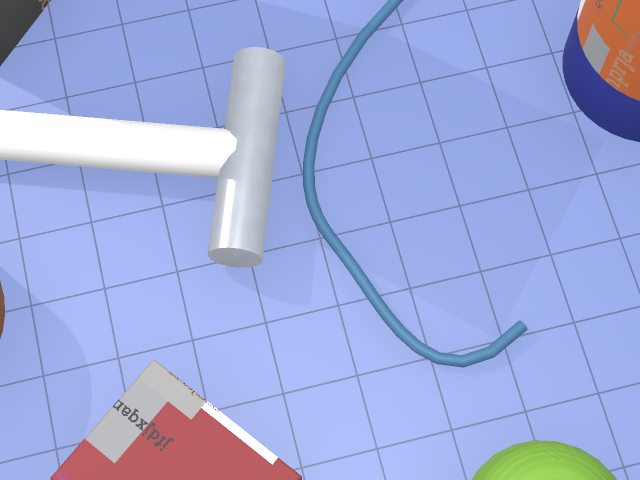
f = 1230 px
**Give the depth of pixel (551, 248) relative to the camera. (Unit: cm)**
Roughly 61.2 cm from the viewpoint.

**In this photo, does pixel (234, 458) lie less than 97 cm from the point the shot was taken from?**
Yes

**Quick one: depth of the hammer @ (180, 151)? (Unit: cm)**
That's 60.4 cm.

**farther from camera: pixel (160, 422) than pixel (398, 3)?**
No

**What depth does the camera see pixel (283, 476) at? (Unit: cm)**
The camera is 54.2 cm from pixel (283, 476).

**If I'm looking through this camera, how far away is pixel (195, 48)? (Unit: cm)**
Maybe 65.3 cm.

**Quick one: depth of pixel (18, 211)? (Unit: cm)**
Depth: 61.8 cm.

